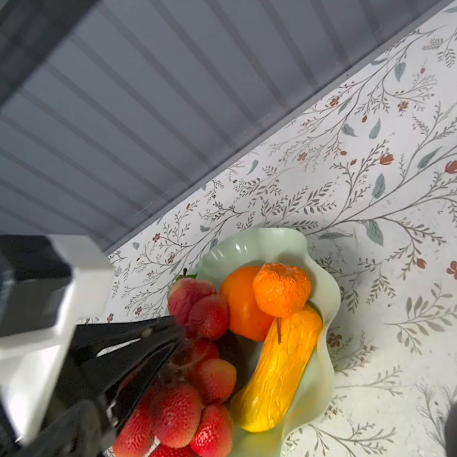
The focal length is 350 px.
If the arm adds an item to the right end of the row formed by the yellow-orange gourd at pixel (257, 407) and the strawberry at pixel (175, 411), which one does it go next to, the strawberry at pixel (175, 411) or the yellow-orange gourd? the yellow-orange gourd
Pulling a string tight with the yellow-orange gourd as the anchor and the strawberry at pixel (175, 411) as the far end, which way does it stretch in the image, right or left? left
